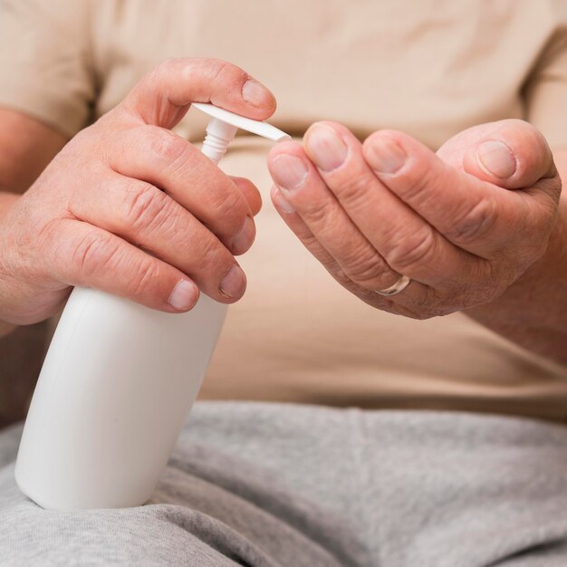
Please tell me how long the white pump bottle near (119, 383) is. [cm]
17.5
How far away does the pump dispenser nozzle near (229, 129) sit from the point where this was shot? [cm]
47.9
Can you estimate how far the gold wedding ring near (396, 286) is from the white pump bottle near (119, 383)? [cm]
11.7
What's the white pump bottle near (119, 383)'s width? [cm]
6.1
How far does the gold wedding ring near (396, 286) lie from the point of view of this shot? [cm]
47.5
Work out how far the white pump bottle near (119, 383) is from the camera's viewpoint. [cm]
46.8
